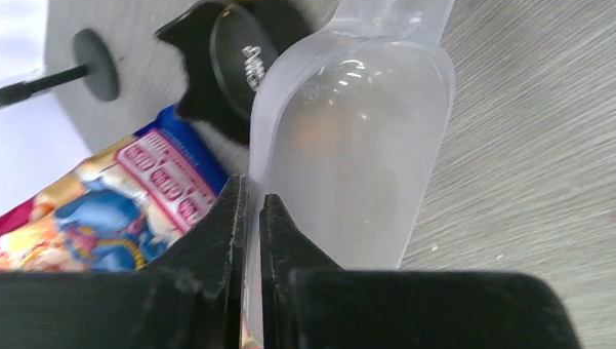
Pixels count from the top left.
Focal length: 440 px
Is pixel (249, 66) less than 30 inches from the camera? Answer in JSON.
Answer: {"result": true}
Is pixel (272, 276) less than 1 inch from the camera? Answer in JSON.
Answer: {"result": false}
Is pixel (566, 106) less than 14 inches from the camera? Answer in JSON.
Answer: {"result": true}
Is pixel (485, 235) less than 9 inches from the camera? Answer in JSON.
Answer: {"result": false}
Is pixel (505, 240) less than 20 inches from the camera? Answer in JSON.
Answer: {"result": true}
